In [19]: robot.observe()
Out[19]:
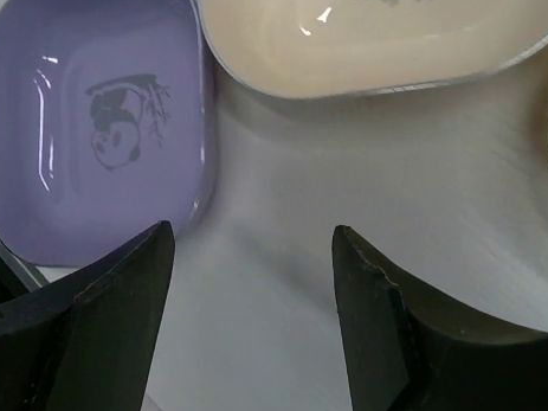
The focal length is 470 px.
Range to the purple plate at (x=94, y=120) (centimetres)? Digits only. 25.8
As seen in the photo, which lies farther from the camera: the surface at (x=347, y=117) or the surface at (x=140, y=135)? surface at (x=140, y=135)
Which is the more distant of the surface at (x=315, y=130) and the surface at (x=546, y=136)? surface at (x=315, y=130)
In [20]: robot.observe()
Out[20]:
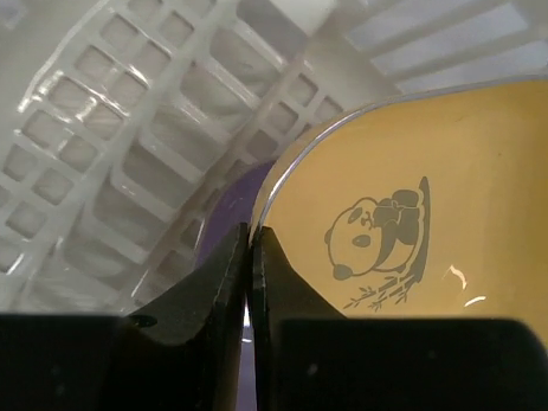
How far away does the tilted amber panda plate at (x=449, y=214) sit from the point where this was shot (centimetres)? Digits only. 18.5
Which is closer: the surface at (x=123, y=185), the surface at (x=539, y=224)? surface at (x=539, y=224)
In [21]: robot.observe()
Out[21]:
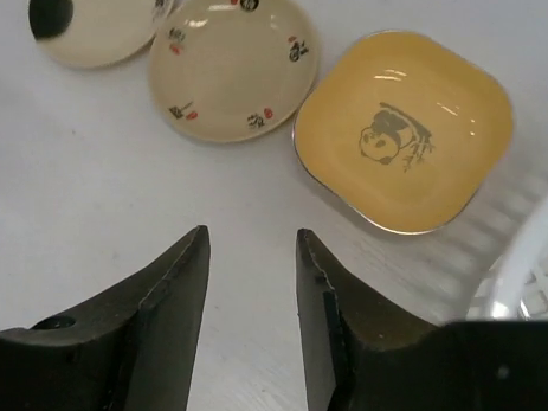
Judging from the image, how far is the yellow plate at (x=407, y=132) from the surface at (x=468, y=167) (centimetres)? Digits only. 5.5
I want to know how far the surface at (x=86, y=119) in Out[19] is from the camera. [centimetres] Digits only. 26.1
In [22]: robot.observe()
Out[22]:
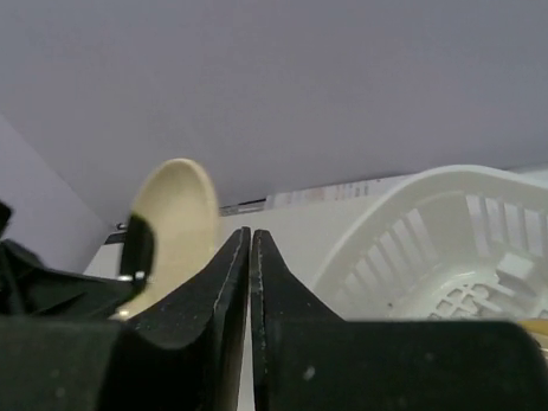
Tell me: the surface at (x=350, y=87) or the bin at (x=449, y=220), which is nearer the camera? bin at (x=449, y=220)
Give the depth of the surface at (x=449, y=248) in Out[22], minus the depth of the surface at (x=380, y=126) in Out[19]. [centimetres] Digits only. 38.0
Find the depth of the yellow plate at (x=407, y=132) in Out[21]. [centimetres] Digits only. 37.4
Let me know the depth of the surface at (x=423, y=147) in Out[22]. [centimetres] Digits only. 74.8
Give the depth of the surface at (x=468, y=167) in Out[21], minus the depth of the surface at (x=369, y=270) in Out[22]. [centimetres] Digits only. -19.0
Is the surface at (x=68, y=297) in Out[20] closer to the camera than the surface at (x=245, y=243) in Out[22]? no
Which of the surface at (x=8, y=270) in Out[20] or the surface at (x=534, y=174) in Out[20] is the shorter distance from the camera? surface at (x=534, y=174) in Out[20]
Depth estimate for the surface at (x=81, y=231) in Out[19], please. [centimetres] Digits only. 26.1
